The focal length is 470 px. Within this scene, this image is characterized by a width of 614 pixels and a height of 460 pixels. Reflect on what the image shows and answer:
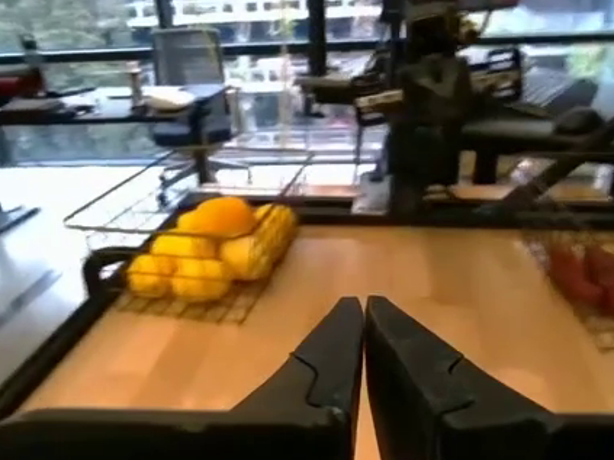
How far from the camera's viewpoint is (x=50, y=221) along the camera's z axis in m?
2.927

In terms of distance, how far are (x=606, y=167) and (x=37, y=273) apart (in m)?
2.478

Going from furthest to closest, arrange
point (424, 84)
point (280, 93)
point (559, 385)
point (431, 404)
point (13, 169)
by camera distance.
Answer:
point (13, 169)
point (280, 93)
point (424, 84)
point (559, 385)
point (431, 404)

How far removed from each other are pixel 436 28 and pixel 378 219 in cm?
30.6

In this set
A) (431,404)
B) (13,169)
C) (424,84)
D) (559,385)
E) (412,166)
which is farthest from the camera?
(13,169)

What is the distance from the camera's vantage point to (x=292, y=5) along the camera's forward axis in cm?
314.8

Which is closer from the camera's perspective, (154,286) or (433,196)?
(154,286)

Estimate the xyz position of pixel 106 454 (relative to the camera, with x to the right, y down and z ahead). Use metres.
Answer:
(-0.015, 0.017, 0.036)

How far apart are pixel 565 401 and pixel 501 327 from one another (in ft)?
0.348

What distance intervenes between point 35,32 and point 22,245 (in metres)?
1.678

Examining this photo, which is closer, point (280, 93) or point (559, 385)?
point (559, 385)

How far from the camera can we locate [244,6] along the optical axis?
125.10 inches

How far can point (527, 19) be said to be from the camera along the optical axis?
123.99 inches

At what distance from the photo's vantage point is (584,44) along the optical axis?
313.1 centimetres

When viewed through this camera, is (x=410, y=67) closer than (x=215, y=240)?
Yes

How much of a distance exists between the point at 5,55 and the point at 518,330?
4024 millimetres

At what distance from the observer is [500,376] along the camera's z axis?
0.434 meters

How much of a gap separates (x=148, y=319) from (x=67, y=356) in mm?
89

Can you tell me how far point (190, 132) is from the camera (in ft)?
7.360

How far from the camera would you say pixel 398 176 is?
69.8cm

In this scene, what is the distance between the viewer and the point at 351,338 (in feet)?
0.258

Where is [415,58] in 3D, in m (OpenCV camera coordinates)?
(0.120, -0.188, 0.514)

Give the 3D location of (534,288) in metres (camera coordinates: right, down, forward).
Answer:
(0.275, 0.070, 0.557)
